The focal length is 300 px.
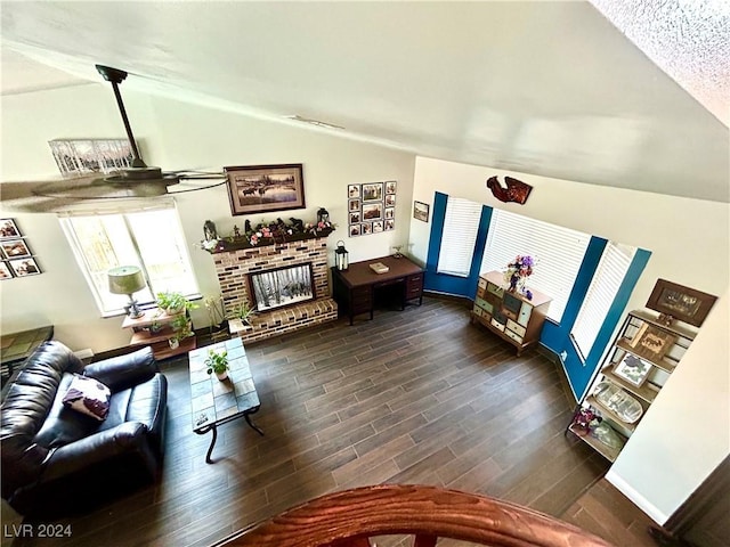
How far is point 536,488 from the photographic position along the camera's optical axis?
269cm

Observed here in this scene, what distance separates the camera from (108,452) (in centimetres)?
236

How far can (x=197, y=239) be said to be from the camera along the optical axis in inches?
151

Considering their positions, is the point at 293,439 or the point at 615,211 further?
the point at 293,439

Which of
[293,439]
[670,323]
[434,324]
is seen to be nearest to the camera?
[670,323]

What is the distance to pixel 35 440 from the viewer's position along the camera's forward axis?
2.25m

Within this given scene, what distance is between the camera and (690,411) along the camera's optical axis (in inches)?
82.3

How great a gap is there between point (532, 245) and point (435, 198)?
1.56 meters

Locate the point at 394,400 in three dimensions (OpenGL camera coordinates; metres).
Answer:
(0.33, -1.46, -3.48)

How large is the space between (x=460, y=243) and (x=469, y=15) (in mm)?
4890

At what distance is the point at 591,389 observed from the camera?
3043 mm

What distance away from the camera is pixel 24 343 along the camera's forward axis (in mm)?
3285

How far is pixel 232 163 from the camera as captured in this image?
366 centimetres

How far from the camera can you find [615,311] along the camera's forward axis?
2896 millimetres

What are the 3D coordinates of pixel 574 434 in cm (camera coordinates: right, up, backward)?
(214, -165, -311)

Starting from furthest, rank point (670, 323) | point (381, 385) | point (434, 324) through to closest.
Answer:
1. point (434, 324)
2. point (381, 385)
3. point (670, 323)

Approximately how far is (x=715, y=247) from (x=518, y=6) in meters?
2.57

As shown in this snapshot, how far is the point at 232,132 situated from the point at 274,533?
12.8 feet

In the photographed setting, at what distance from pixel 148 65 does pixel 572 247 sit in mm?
4188

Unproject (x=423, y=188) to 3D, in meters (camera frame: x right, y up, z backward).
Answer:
(0.94, 1.35, -4.84)

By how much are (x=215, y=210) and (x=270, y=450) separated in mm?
2821

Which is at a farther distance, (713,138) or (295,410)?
(295,410)

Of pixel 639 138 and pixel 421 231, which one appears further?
pixel 421 231
